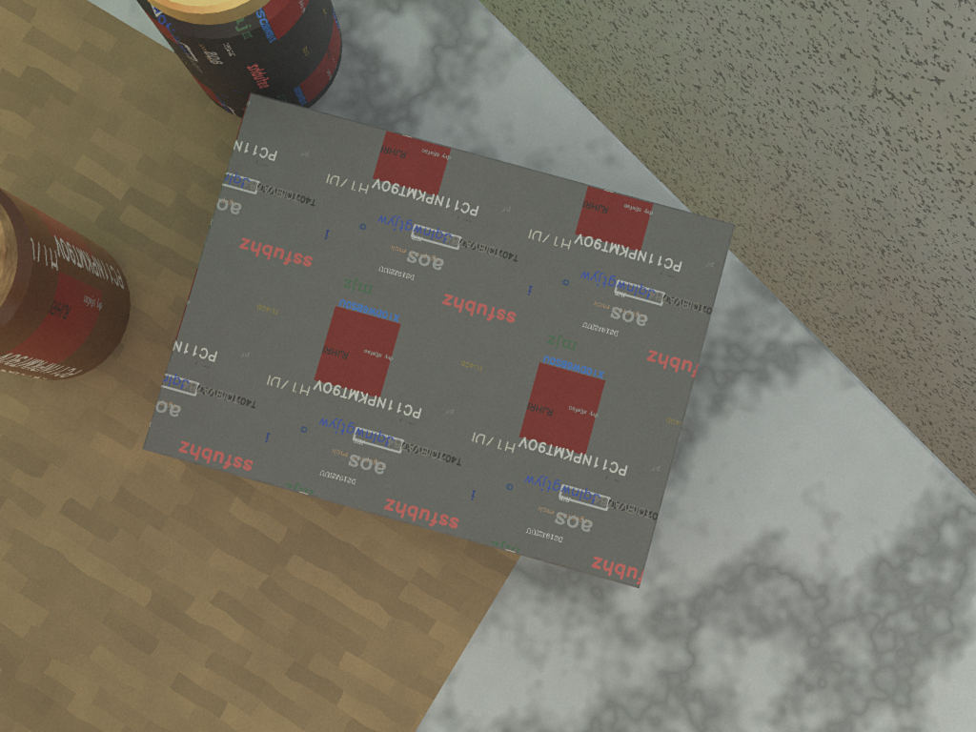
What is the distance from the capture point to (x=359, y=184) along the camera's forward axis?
510 millimetres

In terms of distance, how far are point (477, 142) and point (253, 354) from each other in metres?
0.154

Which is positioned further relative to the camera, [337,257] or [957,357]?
[957,357]

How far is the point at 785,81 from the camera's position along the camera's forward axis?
69.0 cm

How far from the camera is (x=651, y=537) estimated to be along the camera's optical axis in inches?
19.59

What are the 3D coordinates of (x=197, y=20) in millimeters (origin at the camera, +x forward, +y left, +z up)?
(448, 108, 128)

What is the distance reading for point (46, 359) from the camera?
0.502 meters

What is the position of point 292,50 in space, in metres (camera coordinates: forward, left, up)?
(0.498, 0.081, 0.130)

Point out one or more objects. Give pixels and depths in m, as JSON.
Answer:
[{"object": "box", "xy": [441, 339], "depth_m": 0.504}]

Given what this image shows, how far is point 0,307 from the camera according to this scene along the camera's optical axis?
0.434 meters

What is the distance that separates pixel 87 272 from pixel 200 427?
0.080 metres

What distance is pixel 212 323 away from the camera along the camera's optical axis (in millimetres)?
505

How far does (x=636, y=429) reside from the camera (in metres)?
0.501

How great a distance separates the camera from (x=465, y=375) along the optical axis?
503 mm

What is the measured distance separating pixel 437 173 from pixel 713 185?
1.522 feet

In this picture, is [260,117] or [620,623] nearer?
[260,117]

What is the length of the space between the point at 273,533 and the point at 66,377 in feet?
0.388

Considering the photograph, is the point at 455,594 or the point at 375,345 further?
the point at 455,594
